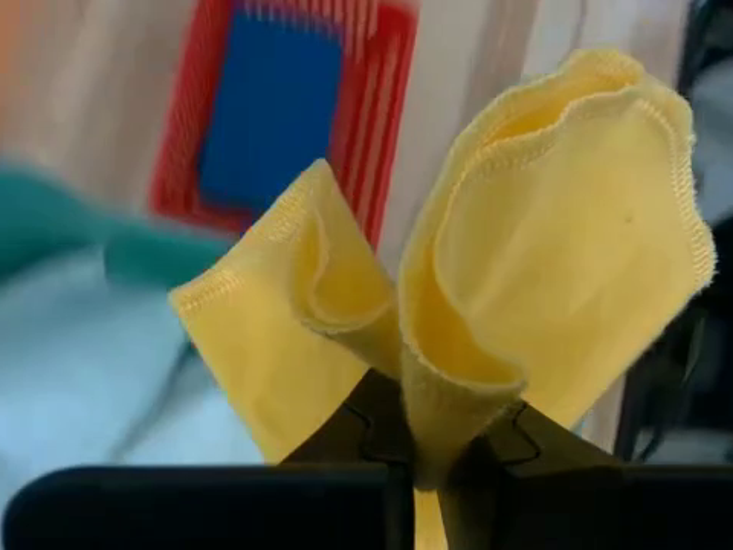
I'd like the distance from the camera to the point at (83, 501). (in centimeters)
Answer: 3.5 cm
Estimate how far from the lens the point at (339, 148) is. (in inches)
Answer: 11.2 in
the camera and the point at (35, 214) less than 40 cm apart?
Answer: yes
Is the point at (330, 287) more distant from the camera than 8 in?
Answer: no
